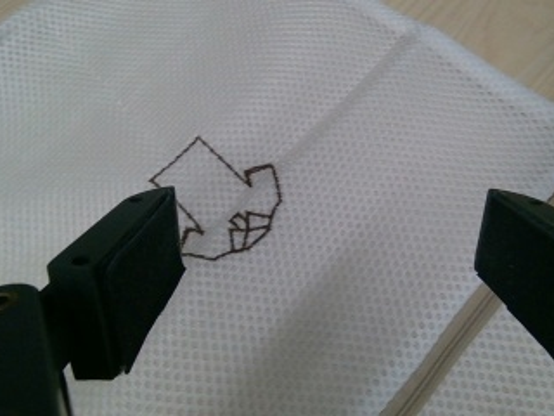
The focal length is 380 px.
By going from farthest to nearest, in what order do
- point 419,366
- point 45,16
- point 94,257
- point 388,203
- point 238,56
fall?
point 45,16, point 238,56, point 388,203, point 419,366, point 94,257

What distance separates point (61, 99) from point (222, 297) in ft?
0.497

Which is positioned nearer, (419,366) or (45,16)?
(419,366)

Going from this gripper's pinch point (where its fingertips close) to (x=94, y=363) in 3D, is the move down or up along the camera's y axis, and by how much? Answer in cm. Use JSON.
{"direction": "down", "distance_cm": 2.8}

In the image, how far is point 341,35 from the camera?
216 mm

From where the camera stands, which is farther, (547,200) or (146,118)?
(146,118)

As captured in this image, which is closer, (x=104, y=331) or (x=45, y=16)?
(x=104, y=331)

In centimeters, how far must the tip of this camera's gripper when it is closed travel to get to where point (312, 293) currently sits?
7.2

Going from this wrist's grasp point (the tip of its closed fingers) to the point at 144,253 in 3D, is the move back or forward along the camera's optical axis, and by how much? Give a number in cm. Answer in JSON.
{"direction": "back", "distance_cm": 2.6}

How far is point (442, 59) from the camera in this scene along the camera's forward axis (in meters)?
0.198

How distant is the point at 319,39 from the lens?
0.719ft

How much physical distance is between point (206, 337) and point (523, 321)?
0.129m

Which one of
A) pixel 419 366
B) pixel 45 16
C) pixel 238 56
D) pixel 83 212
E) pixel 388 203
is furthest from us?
pixel 45 16

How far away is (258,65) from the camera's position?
0.218 m

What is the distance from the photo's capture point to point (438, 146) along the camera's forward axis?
0.606 feet

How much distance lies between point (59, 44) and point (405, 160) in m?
0.219

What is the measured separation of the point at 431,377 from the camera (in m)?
0.154

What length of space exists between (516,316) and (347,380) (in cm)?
9.2

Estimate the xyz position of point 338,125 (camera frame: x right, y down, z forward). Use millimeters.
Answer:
(32, -43, 194)

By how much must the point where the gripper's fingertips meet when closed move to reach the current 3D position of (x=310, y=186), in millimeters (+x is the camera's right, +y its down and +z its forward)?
(-1, -13, 77)

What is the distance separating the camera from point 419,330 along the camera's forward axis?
0.527 ft

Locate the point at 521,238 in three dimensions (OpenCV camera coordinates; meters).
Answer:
(0.057, 0.007, 0.083)

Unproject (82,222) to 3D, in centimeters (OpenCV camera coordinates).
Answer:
(-9.8, 0.7, 19.8)

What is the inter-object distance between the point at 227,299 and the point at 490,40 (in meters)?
0.203

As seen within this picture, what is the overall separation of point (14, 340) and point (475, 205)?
178mm

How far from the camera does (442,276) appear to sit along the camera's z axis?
16.6 centimetres

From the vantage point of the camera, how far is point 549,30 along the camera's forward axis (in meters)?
0.205
